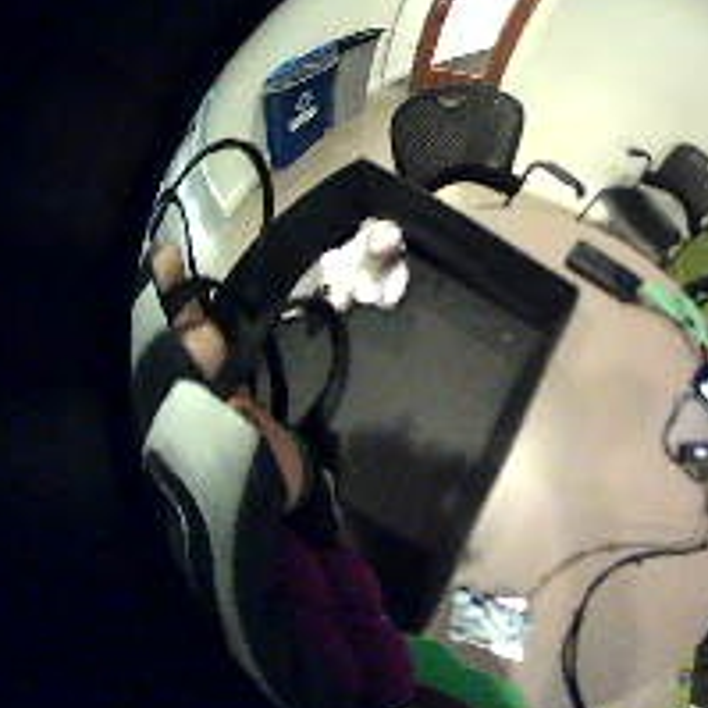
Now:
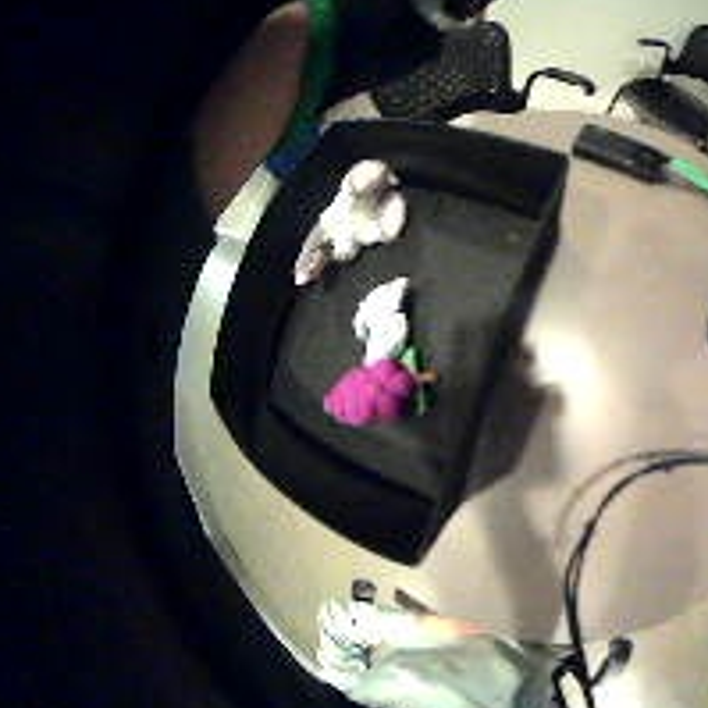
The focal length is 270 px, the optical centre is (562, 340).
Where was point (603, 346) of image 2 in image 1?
[576, 449]
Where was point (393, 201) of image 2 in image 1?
[398, 267]
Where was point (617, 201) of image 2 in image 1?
[597, 316]
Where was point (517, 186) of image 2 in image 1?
[519, 293]
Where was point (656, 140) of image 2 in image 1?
[633, 262]
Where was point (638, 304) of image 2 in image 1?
[608, 412]
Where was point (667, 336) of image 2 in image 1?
[630, 442]
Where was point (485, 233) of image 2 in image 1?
[482, 327]
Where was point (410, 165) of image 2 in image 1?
[425, 240]
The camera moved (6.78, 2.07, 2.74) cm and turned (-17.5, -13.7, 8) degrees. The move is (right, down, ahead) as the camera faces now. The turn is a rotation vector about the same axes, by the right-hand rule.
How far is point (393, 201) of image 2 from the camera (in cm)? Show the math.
Same point in image 1: (398, 267)
Lens distortion: too large to triangulate
Estimated depth ≈ 29.0 cm
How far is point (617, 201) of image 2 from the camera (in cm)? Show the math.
Same point in image 1: (597, 316)
Lens distortion: too large to triangulate
Estimated depth ≈ 37.8 cm
